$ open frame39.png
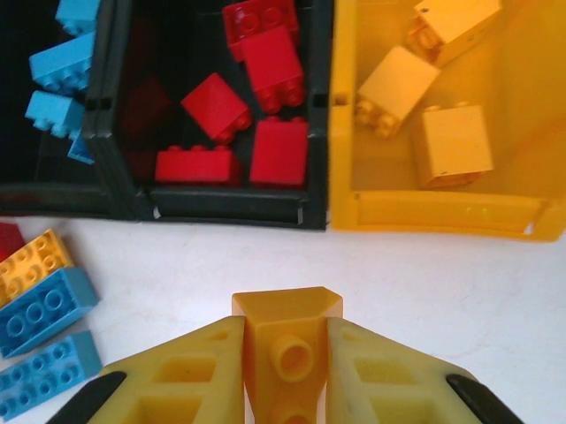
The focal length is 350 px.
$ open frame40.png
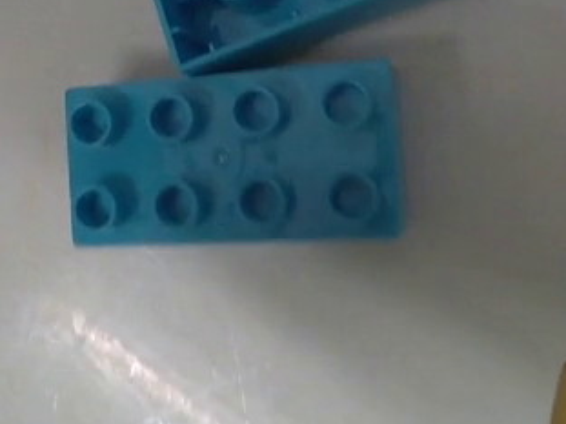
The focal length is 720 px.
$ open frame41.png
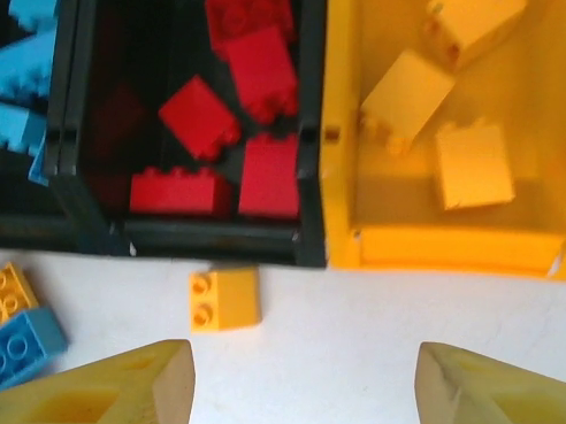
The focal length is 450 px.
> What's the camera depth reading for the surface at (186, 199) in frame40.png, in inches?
5.2 inches.
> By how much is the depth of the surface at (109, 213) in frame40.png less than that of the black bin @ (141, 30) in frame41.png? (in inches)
4.7 inches.
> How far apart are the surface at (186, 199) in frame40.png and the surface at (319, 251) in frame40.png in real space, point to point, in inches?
1.2 inches.
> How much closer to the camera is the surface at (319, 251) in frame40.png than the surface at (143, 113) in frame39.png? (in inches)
2.3 inches.
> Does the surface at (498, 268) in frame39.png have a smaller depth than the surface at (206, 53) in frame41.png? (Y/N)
Y.
